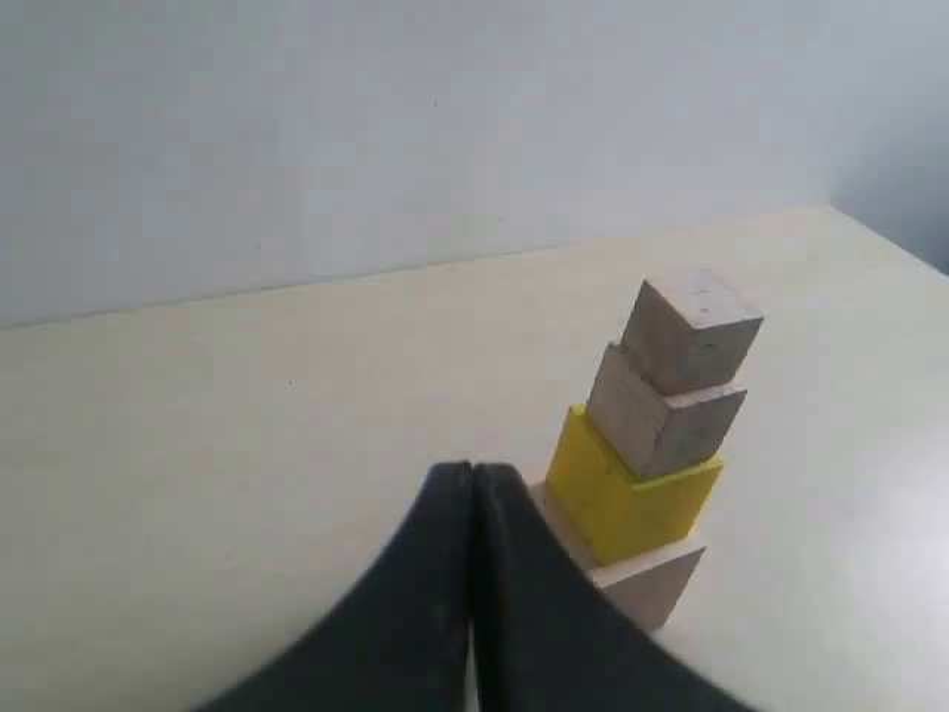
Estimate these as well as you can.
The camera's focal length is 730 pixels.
Query: If this photo were printed and then turned round through a full circle, which side would the top cube seen at (x=690, y=333) be on, right or left?
Result: Right.
Query: If only the right half of the picture were kept, would the slightly smaller wood cube seen at (x=663, y=433) be cropped out?
Result: No.
